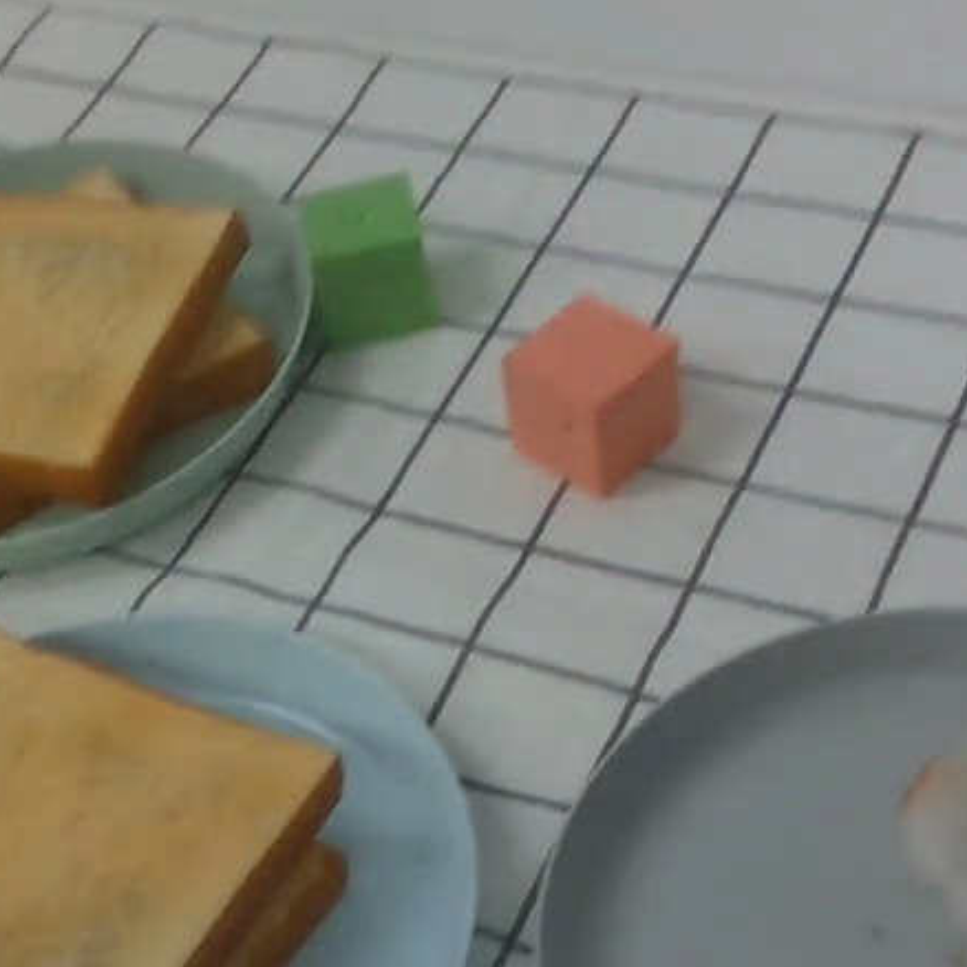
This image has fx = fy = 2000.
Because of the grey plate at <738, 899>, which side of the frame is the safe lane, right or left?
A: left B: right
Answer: A
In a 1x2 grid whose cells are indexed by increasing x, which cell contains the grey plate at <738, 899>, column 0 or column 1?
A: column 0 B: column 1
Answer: B
